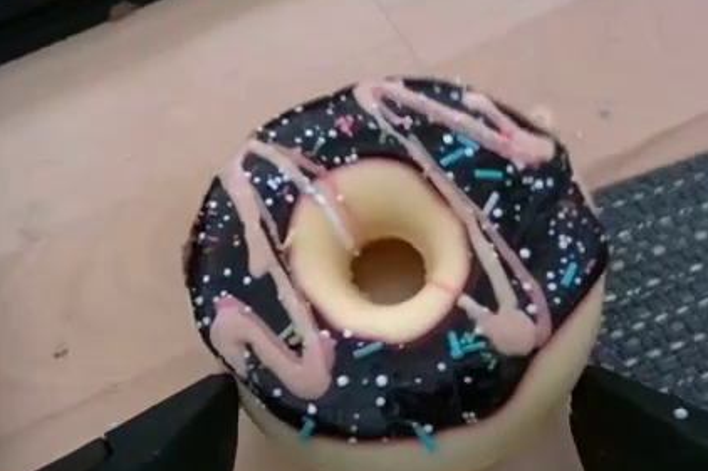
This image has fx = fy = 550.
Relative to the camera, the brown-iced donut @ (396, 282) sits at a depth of 4.0 inches.
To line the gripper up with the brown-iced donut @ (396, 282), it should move 0.1 inches to the left and 0.8 inches up.
